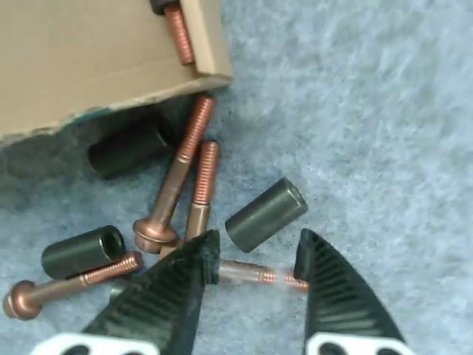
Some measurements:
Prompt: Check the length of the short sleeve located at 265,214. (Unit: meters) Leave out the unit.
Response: 0.037

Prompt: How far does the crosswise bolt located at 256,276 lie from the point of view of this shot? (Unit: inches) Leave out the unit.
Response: 6.4

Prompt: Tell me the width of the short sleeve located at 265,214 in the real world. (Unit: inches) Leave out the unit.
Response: 0.7

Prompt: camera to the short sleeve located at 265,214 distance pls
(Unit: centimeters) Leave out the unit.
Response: 14.5

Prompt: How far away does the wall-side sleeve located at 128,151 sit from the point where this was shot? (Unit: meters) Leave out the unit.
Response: 0.142

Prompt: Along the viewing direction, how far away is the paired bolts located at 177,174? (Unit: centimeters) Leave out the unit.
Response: 15.0

